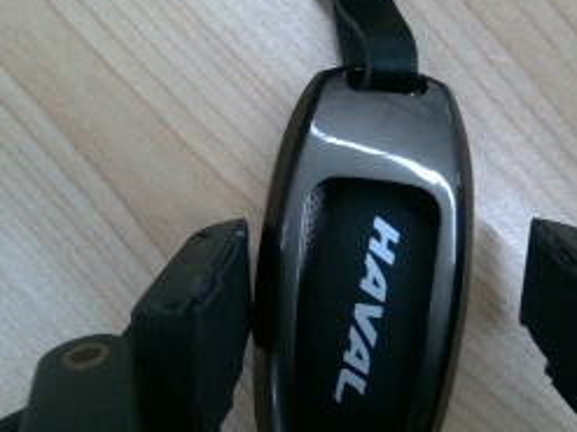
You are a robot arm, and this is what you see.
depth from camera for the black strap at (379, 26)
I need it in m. That's 0.100m.
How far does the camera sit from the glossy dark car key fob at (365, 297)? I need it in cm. Looks like 9.7cm.
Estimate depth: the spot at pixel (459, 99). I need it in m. I'd estimate 0.114m.
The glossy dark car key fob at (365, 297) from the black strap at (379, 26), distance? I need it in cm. The distance is about 5.4cm.
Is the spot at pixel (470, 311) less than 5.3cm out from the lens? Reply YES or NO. NO
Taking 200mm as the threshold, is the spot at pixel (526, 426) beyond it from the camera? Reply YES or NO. NO
